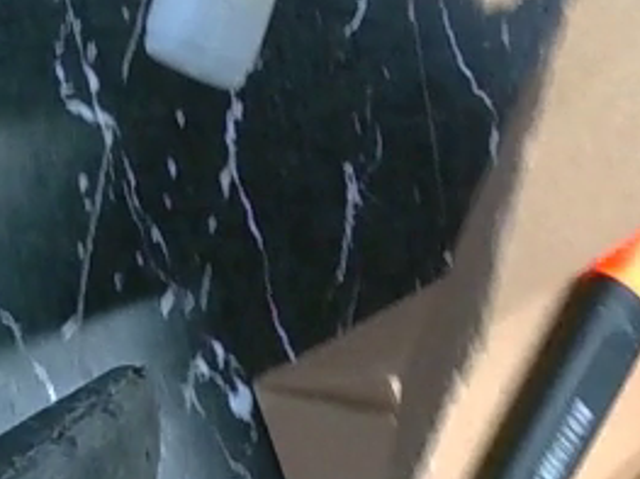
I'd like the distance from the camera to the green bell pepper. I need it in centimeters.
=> green bell pepper not found
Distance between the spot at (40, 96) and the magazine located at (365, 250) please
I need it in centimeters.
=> no magazine visible
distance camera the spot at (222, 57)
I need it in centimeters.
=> 21.7
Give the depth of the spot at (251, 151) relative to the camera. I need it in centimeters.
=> 23.4
